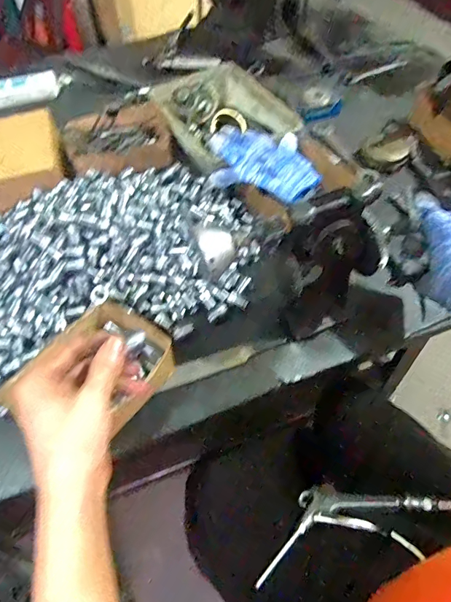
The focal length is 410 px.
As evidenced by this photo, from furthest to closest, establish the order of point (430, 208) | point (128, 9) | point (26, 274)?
point (128, 9) > point (26, 274) > point (430, 208)

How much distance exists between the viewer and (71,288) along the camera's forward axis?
523 mm

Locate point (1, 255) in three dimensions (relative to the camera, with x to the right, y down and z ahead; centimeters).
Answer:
(-29.9, -5.9, 54.2)

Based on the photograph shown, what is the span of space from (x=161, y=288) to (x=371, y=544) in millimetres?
409

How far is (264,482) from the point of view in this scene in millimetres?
579

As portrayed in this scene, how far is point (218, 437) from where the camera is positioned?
621 millimetres

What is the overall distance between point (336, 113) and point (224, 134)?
0.932 feet

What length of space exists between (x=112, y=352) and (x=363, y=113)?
2.454 ft

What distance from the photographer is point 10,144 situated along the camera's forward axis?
0.719 metres

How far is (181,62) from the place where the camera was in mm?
946

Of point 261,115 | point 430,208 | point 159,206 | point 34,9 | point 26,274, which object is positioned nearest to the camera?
point 430,208

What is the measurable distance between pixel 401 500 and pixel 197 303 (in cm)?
35.6

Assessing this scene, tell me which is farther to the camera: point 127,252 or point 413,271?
point 127,252

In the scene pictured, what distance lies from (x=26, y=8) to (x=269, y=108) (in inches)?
63.84

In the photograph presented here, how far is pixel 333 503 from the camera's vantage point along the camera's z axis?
1.729 ft

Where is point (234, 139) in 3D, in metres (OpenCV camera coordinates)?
(0.012, -0.246, 0.653)

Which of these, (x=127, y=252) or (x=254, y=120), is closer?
(x=127, y=252)

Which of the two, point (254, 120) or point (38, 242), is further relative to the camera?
point (254, 120)

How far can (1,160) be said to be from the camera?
0.696 m

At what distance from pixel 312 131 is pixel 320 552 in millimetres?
680

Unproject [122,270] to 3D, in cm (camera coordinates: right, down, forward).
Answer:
(-13.5, -3.9, 53.5)

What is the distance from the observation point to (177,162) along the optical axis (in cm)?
71.3

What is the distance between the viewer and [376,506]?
503mm
